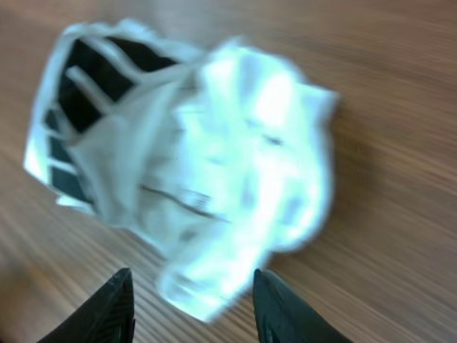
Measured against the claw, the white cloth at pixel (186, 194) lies left.
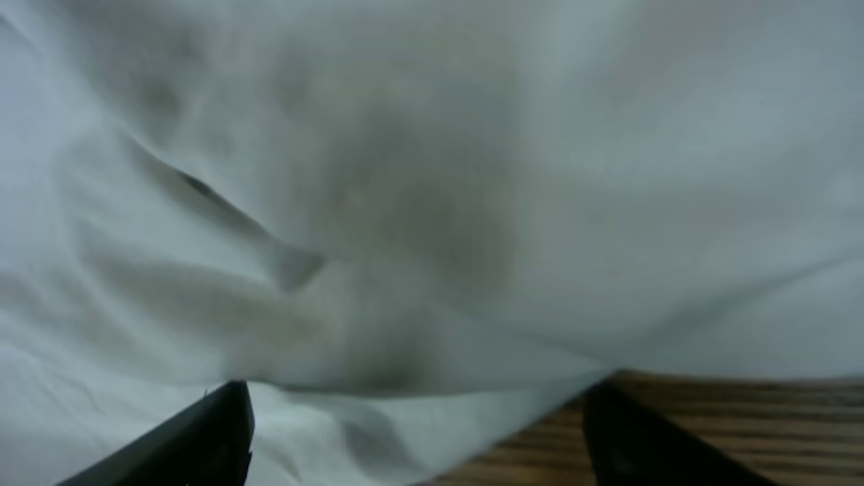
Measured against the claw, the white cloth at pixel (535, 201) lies right.
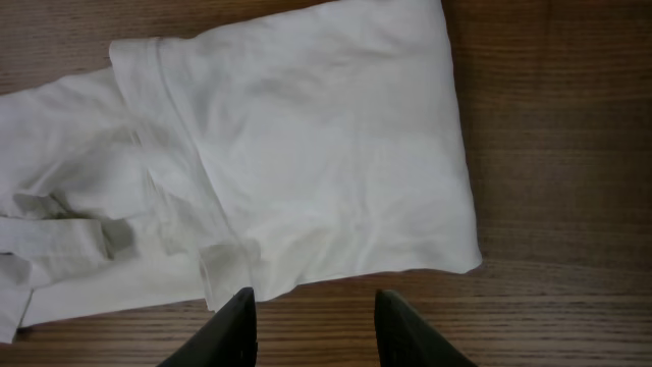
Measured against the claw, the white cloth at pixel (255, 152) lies left.
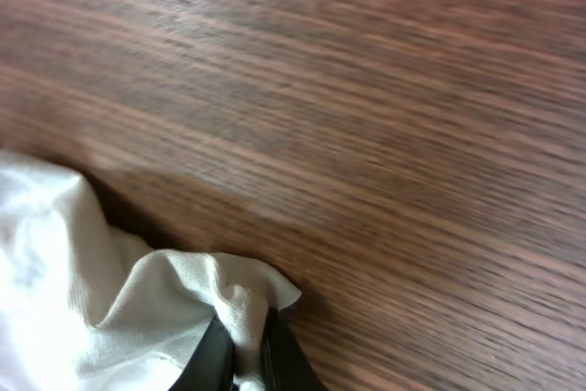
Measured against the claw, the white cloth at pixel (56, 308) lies left.
